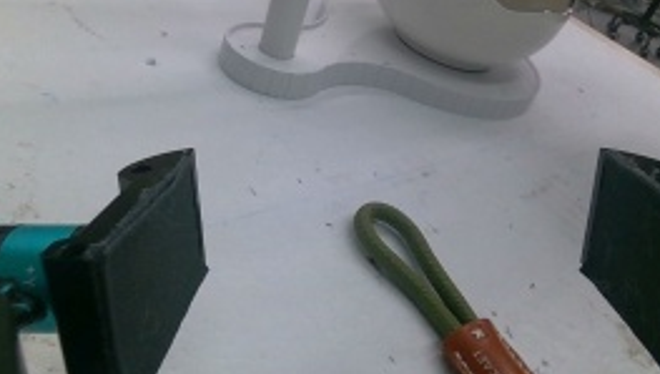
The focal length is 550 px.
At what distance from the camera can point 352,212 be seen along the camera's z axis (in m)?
0.23

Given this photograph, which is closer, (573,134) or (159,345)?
(159,345)

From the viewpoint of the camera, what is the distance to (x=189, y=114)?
9.97 inches

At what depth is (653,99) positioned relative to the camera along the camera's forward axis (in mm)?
494

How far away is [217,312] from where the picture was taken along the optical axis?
176 millimetres

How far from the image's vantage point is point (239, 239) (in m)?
0.20

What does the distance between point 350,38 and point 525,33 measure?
107 mm

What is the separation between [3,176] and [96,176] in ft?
0.10

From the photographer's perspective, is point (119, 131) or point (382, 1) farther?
point (382, 1)

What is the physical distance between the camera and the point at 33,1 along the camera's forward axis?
288 millimetres

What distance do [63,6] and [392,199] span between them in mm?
205

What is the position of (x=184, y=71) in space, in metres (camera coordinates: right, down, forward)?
(-0.075, -0.059, 0.281)

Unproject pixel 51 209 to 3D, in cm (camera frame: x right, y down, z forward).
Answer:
(-9.5, 0.8, 18.7)

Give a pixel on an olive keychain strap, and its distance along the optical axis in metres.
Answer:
(417, 279), 0.205 metres

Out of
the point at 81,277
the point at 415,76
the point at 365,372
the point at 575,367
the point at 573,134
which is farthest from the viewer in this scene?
the point at 573,134

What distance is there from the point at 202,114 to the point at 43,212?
0.09 metres

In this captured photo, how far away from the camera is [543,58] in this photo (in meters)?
0.48

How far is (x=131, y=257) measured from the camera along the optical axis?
0.245 ft
